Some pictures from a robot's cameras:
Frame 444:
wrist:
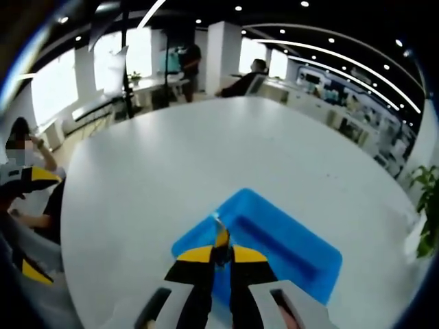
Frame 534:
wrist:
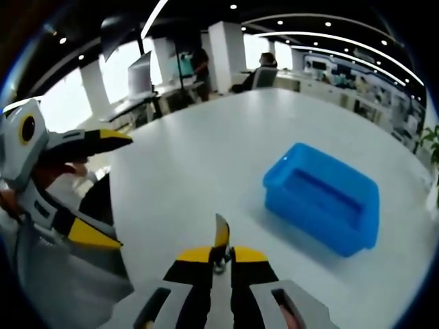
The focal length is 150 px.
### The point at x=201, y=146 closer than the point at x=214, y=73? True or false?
true

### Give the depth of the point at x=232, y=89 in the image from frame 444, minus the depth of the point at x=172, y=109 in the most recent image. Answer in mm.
-762

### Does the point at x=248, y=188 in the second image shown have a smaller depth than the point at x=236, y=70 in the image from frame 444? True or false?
true

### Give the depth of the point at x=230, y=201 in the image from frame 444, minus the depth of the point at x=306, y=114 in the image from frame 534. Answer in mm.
-301

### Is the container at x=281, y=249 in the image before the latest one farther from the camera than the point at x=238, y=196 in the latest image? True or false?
false

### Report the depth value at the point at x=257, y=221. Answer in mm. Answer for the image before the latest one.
191

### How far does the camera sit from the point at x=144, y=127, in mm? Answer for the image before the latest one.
446

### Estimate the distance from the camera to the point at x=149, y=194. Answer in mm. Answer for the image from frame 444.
236

